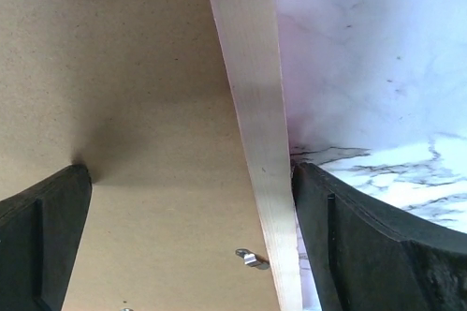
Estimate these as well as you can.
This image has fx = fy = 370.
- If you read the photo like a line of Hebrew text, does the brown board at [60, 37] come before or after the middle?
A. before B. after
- B
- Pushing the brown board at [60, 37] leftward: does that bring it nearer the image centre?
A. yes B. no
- B
